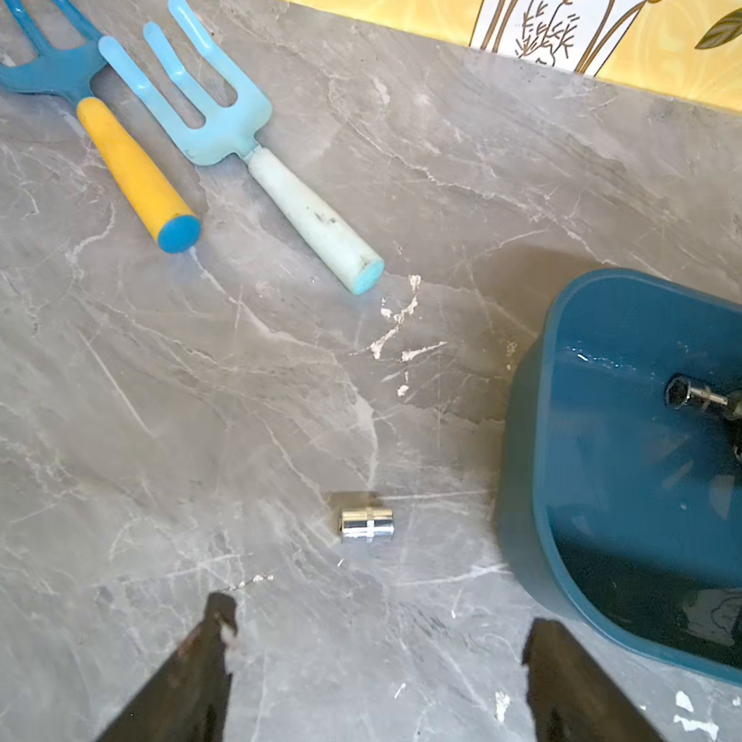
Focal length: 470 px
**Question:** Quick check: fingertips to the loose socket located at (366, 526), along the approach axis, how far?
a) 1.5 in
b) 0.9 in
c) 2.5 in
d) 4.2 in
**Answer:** d)

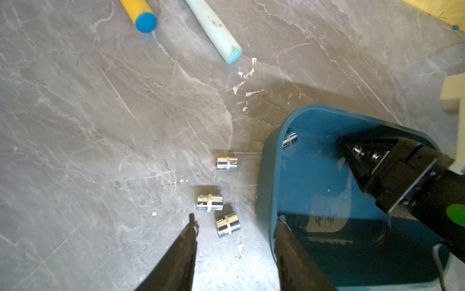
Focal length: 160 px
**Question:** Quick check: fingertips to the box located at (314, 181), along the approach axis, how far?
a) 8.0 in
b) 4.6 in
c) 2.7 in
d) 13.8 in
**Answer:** b)

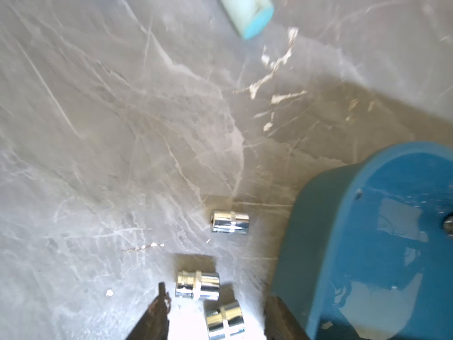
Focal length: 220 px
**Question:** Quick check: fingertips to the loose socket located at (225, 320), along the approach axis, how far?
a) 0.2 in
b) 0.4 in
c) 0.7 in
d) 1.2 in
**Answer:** d)

